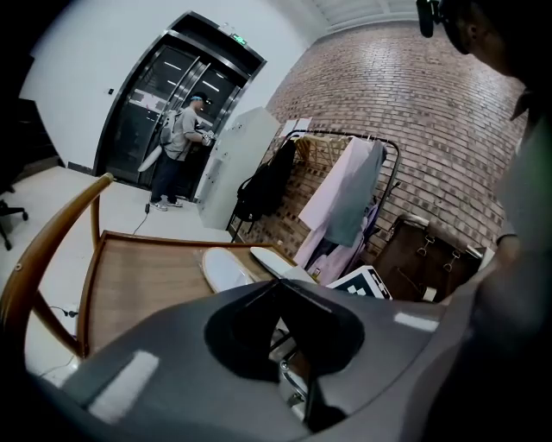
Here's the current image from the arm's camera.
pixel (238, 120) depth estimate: 179 centimeters
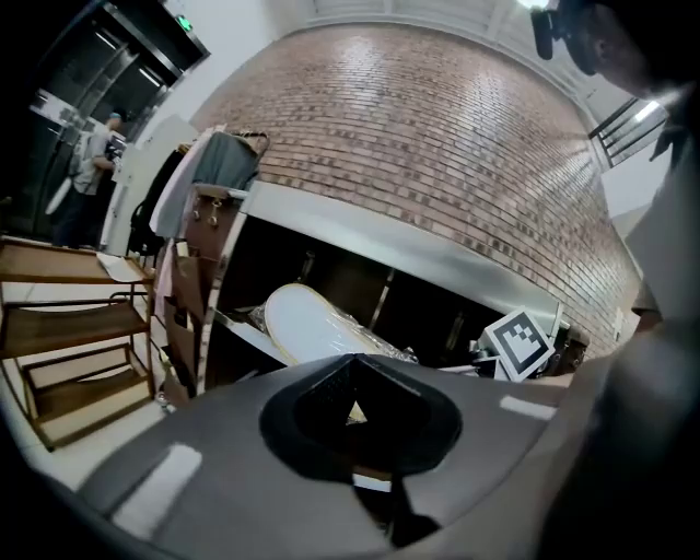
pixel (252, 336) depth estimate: 32 centimeters
